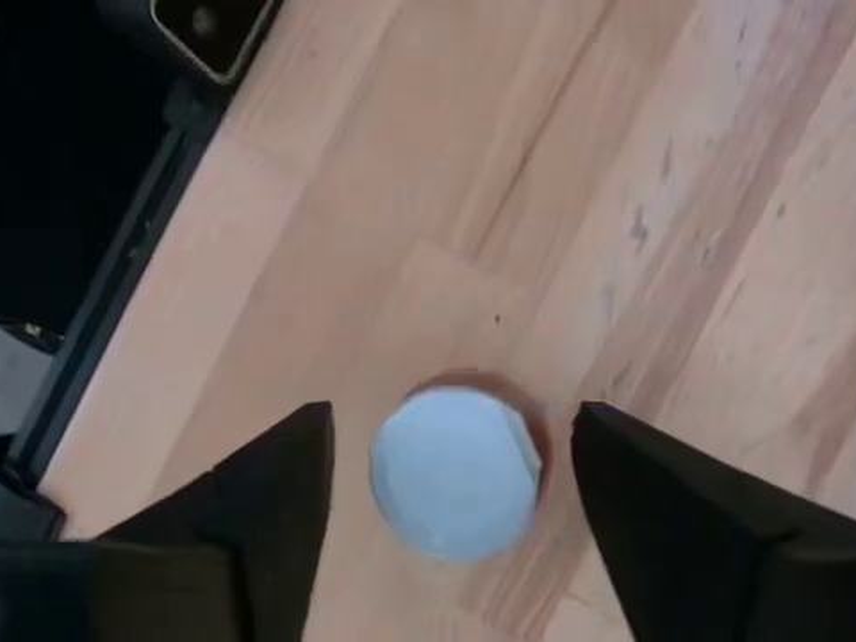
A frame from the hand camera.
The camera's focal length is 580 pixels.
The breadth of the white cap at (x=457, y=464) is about 2.7 cm.
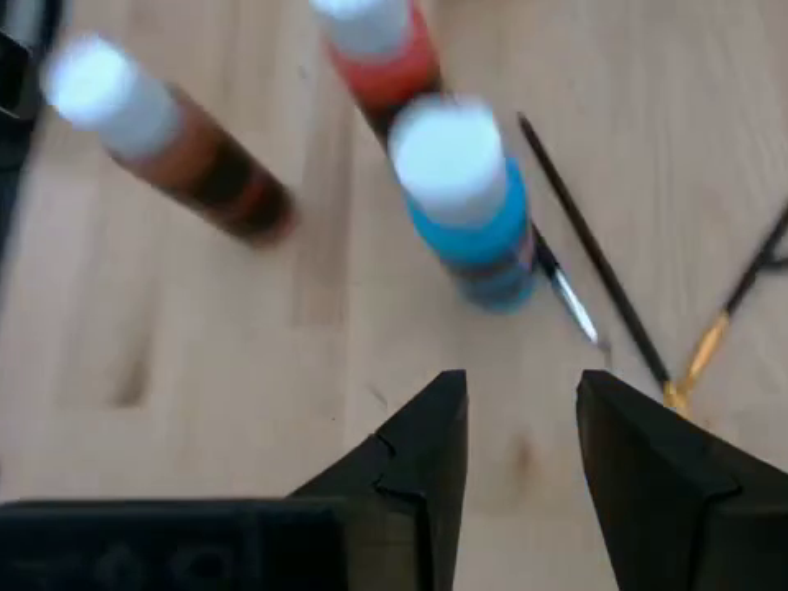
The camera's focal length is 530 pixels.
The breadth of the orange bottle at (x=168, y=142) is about 3.1 cm.
